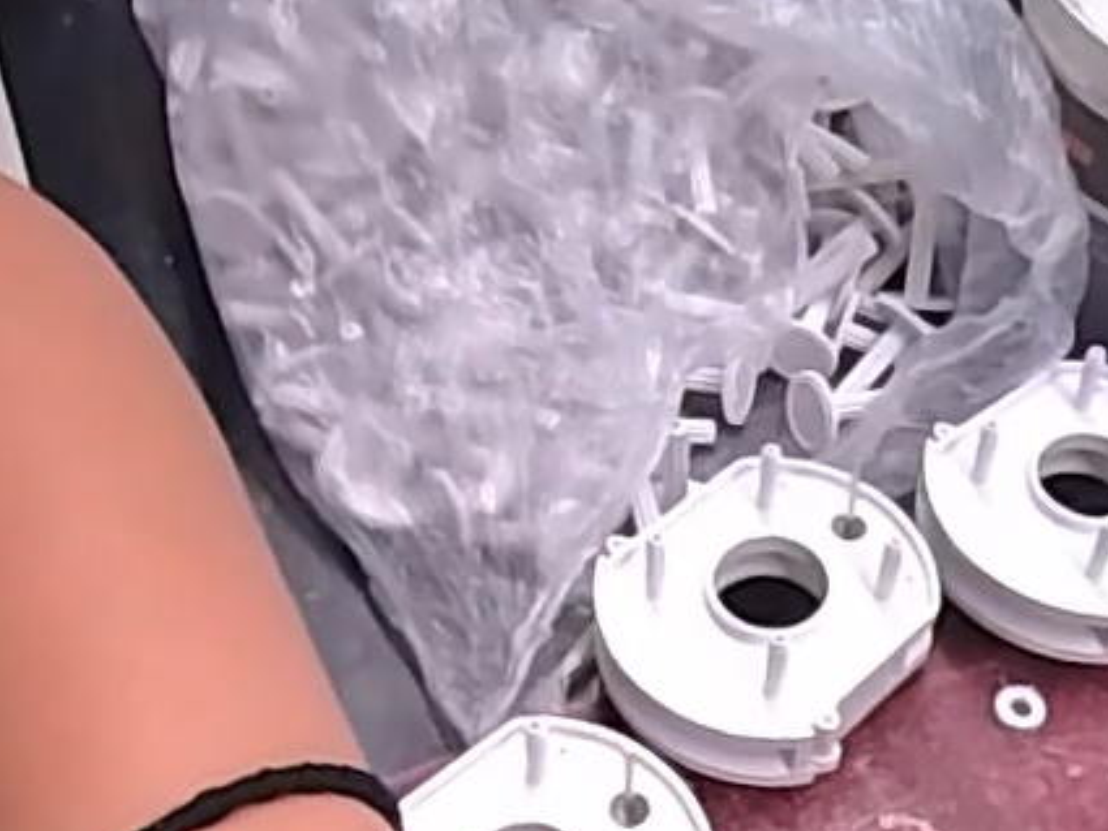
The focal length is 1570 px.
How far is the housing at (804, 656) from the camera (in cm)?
33.5
